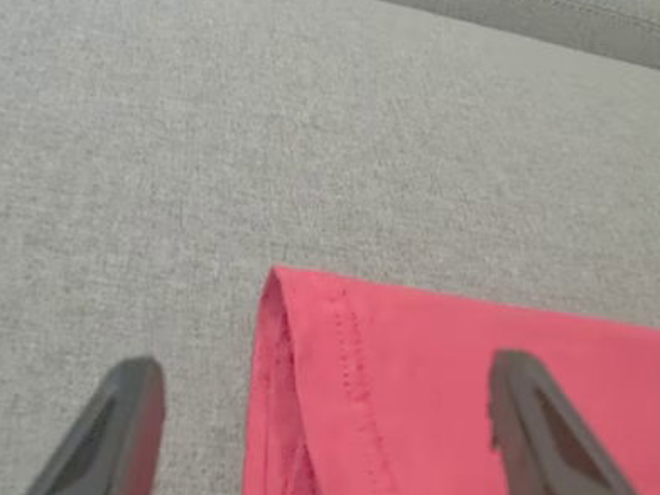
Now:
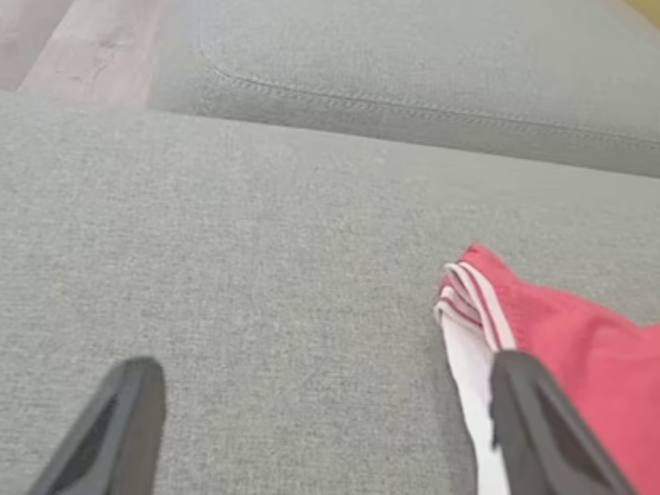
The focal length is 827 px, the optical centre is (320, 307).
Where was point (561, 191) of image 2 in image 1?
[570, 86]
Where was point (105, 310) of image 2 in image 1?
out of view
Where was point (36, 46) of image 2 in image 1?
out of view
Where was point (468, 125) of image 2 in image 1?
out of view
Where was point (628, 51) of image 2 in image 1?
out of view
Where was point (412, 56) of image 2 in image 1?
out of view
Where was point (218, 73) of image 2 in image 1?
out of view
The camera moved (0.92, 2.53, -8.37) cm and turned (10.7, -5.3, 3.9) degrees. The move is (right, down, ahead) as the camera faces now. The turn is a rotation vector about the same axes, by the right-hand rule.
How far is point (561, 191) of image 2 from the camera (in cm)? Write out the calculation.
In image 1: (570, 86)
Lens distortion: small
Corrected for the turn = (570, 86) rotated by (-10.7, 5.3, -3.9) degrees = (636, 222)
Shift in x = 636 - 561 = 75 px
Pixels from centre = 636 - 320 = 316 px
Depth = (focal length * move right - pixels from centre * move ahead) / shift = (827 * 0.92 - 316 * (-8.37)) / 75 = (760.84 - (-2644.92)) / 75 = 3405.76 / 75 = 45.4 cm
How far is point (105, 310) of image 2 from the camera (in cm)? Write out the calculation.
In image 1: out of view, so can't triangulate
Estimated depth ~ 30.1 cm
